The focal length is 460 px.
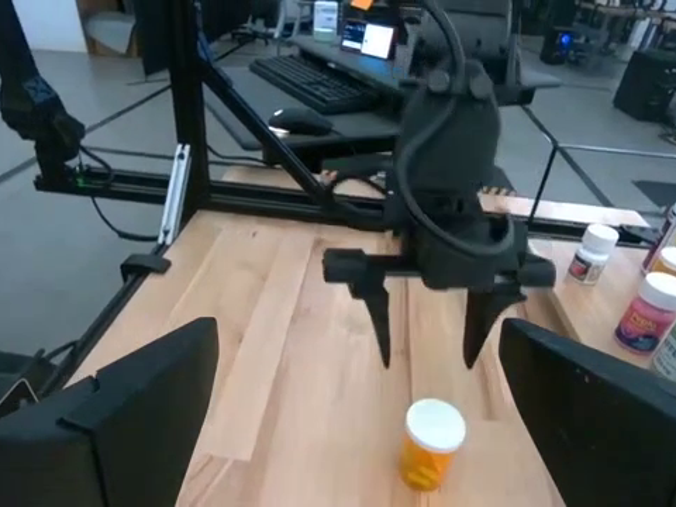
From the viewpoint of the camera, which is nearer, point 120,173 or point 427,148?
point 427,148

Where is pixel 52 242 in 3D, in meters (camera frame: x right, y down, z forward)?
(-1.298, -0.048, 2.029)

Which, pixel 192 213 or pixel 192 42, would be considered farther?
pixel 192 213

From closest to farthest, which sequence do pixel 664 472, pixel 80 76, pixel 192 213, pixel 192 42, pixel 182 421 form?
1. pixel 664 472
2. pixel 182 421
3. pixel 192 42
4. pixel 192 213
5. pixel 80 76

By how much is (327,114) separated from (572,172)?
284.6 centimetres

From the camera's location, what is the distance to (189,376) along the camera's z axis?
0.285ft

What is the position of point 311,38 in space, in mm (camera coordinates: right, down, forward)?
(-76, -615, 1313)

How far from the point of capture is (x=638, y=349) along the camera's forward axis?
472 millimetres

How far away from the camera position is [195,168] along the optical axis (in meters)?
0.688

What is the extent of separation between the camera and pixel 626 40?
5.092 m

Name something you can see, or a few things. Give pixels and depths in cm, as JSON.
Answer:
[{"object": "lone orange bottle", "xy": [434, 444], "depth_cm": 33.9}]

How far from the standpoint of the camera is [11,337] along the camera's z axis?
1.543 metres

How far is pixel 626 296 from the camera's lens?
1.813 feet

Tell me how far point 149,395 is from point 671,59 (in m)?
5.234

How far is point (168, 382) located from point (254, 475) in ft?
1.111

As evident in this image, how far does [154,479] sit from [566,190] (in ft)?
10.770

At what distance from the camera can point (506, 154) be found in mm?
3427

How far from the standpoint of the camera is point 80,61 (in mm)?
4640
